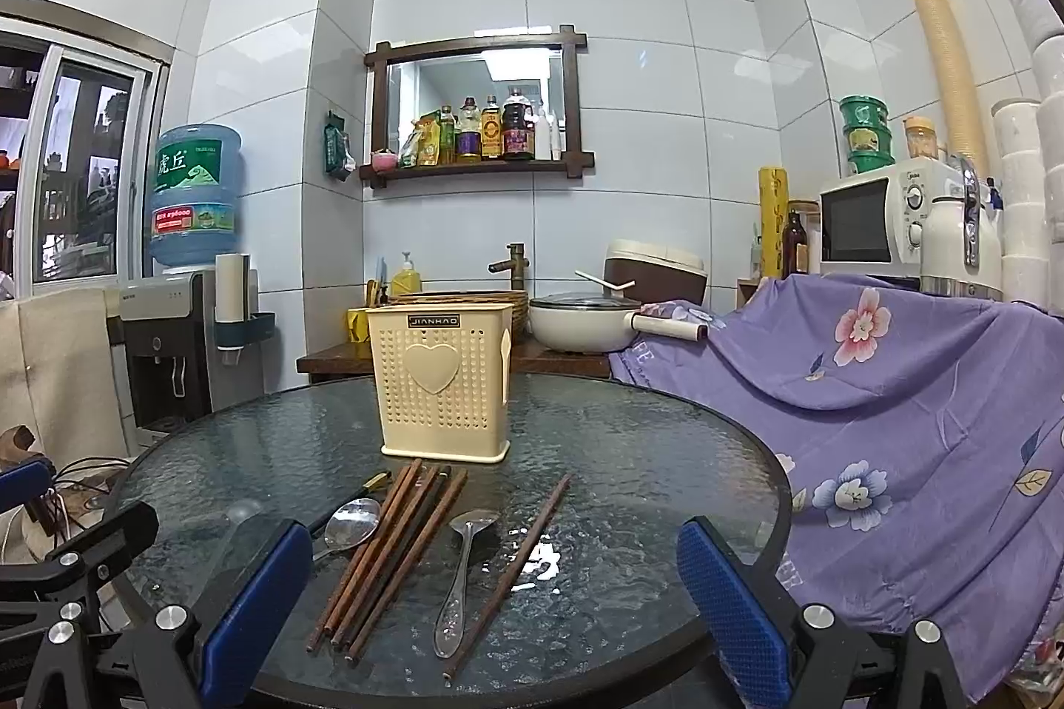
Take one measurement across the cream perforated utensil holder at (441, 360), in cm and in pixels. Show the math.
Physical size ≈ 13.4 cm
Opposite edges: (376, 381), (507, 383)
Apparent size = √((507 − 376)² + (383 − 381)²) = 131 px
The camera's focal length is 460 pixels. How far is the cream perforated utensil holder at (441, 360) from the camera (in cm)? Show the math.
Depth = focal length × physical size / apparent size = 460 × 13.4 / 131 = 47.1 cm
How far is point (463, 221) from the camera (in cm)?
143.0
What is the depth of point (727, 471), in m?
0.413
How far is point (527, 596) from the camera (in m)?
0.257
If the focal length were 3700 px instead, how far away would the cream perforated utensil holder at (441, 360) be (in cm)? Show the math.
Depth = focal length × physical size / apparent size = 3700 × 13.4 / 131 = 378.5 cm
